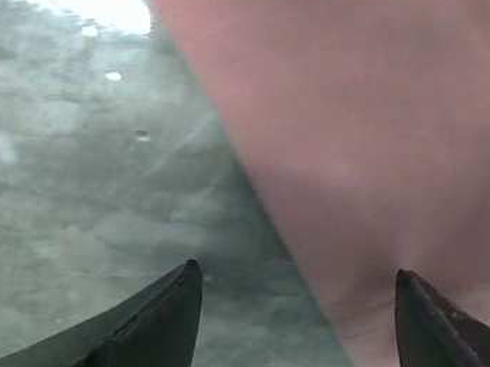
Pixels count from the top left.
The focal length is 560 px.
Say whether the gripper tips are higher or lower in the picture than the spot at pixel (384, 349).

The gripper tips are higher in the picture.

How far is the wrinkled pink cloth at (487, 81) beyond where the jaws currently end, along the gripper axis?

That'd be 2.6 cm.

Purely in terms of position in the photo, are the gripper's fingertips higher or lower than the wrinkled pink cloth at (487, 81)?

In the photo, the gripper's fingertips appear lower than the wrinkled pink cloth at (487, 81).

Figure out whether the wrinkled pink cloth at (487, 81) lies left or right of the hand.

The answer is right.

